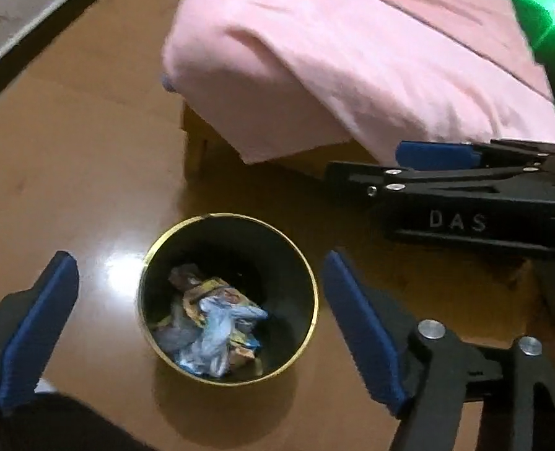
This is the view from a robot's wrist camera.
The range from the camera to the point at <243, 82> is 45.6 cm.
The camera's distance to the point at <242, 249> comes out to 60.3 cm.
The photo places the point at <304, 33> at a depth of 46.2 cm.
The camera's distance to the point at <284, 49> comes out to 42.7 cm.
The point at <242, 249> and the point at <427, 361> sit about 52.3 cm from each other.
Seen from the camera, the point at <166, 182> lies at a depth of 81.8 cm.
